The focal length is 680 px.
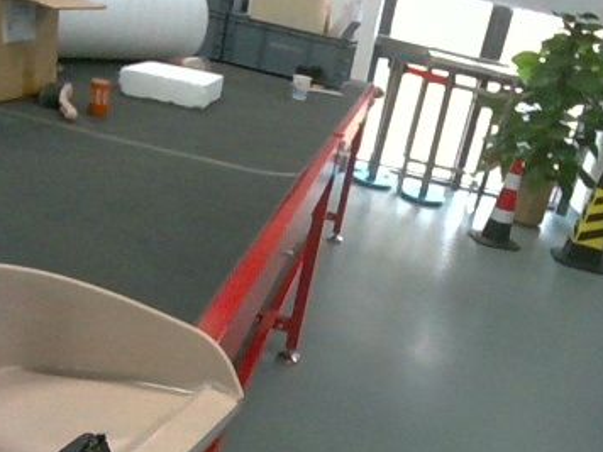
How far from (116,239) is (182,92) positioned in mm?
1113

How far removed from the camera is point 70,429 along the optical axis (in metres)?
0.315

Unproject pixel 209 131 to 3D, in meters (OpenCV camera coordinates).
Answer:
(-0.235, -0.240, 1.776)

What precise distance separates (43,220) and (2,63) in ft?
2.509

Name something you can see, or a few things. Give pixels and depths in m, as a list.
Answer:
- tray floor (34, 388): 0.343 m

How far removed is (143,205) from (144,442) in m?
0.878

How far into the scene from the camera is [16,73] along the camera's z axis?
166.7cm

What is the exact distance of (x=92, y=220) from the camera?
103.8 centimetres

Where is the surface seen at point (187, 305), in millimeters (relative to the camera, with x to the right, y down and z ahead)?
(-142, 100, 850)

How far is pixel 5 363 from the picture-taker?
0.354 metres

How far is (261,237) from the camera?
43.73 inches

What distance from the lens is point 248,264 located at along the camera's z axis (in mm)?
996

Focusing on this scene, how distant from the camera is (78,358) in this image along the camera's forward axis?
1.172 ft

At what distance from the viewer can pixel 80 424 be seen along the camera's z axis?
0.320 m

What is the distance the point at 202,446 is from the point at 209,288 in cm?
59.6
